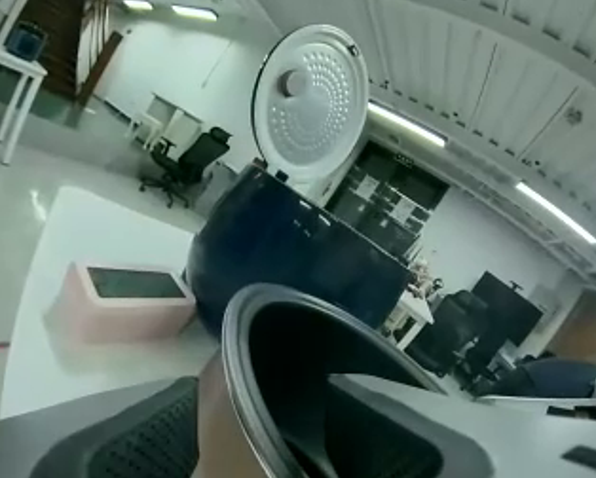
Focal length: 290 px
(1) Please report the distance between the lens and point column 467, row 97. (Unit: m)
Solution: 2.83 m
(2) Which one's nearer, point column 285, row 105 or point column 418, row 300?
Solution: Point column 285, row 105
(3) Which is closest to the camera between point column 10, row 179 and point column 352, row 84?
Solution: Point column 352, row 84
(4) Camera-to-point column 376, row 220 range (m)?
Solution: 4.94 m
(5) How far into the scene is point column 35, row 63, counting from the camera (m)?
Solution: 1.31 m
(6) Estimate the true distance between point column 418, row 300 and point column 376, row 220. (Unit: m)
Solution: 2.59 m
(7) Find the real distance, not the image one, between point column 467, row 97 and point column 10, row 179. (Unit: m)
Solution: 4.33 m
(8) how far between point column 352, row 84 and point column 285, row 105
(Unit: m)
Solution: 0.16 m
